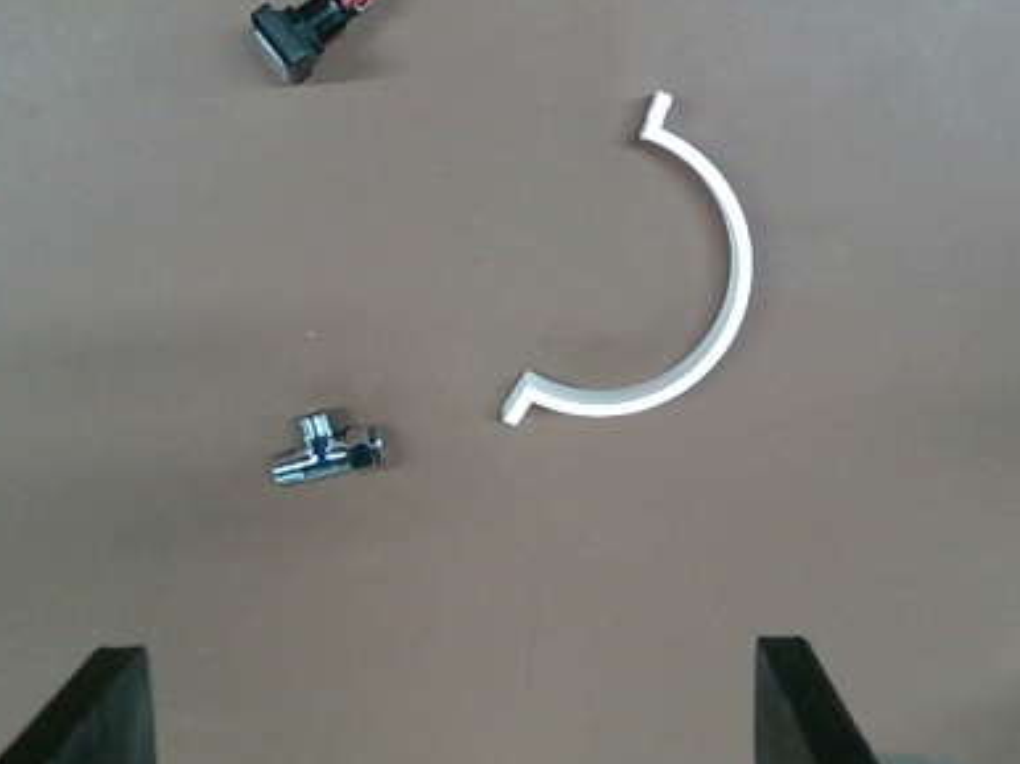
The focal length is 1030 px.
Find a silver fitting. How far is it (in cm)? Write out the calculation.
Pixel: (331, 450)
Edges: (318, 409), (332, 474)
Apparent size = sqrt((332 - 318)**2 + (474 - 409)**2) = 66 px
Real size ~ 3.7 cm
Depth = focal length * real size / apparent size = 1030 * 3.7 / 66 = 57.7 cm
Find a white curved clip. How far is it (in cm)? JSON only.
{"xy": [535, 387], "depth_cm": 55.8}
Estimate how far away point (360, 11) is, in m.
0.538
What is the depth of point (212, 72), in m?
0.551
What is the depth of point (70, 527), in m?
0.585
